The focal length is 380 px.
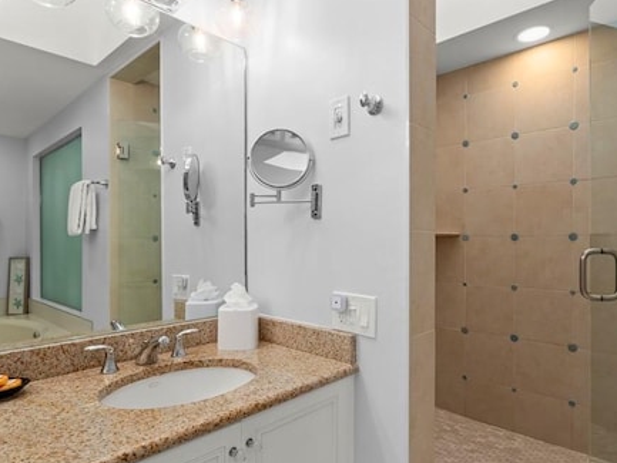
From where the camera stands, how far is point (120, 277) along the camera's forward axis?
1467 millimetres

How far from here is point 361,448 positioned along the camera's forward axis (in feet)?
4.08

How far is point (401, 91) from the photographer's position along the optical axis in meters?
1.18

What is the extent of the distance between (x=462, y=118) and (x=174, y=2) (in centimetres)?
191

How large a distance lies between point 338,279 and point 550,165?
1.69m

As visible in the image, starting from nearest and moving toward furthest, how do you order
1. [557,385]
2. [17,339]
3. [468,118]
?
[17,339] < [557,385] < [468,118]

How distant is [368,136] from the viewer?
4.13ft

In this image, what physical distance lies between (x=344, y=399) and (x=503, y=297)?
1.63 m

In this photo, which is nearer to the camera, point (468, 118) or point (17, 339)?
point (17, 339)

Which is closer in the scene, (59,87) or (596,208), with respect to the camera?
(59,87)

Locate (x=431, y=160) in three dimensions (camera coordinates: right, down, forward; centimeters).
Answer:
(40, -23, 123)

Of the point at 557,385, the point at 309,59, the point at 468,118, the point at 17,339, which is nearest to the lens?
the point at 17,339

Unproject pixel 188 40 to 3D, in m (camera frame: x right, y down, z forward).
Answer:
(-0.47, -0.76, 1.61)

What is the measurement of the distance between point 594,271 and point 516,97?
1245mm

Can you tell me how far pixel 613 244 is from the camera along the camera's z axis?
5.00 feet

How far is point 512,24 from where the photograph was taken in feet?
6.64

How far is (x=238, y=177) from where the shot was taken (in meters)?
1.72

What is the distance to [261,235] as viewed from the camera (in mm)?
1623

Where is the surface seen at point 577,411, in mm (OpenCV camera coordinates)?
(1553, 1033, 2039)

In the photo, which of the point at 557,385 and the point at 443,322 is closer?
the point at 557,385

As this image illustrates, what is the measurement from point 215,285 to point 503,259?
5.91 ft

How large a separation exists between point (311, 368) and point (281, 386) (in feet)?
0.59

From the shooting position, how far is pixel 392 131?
47.0 inches
